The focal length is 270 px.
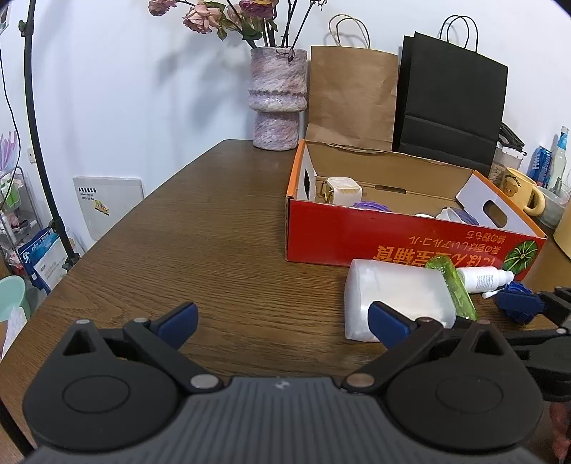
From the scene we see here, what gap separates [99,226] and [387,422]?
4.208 ft

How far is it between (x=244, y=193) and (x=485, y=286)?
1.148 feet

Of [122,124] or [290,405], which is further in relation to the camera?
[122,124]

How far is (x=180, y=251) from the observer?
0.278 meters

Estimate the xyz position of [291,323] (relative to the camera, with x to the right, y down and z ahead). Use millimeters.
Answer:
(6, 70, 208)

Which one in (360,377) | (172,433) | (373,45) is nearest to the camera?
(172,433)

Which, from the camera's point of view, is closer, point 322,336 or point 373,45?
point 322,336

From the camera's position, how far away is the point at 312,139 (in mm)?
604

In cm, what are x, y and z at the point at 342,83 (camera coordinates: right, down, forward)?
(13.4, -35.4, 52.6)

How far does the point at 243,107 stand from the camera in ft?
2.138

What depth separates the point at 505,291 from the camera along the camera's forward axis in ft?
0.702

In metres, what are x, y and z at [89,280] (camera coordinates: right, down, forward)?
(-0.209, 0.046, 0.227)

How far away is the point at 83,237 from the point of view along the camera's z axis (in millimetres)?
1081

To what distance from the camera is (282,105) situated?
519 millimetres

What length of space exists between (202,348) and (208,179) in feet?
1.079

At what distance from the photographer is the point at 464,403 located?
0.042m

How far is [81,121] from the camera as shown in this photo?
0.733 m

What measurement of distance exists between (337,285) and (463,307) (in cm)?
12.1

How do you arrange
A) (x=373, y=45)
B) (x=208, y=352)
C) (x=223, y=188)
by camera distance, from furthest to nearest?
(x=373, y=45) → (x=223, y=188) → (x=208, y=352)

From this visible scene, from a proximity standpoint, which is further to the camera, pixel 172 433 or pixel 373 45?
pixel 373 45

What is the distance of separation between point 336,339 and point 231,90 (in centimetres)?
67.1

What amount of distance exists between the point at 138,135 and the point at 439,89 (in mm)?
873

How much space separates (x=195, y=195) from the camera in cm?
39.1
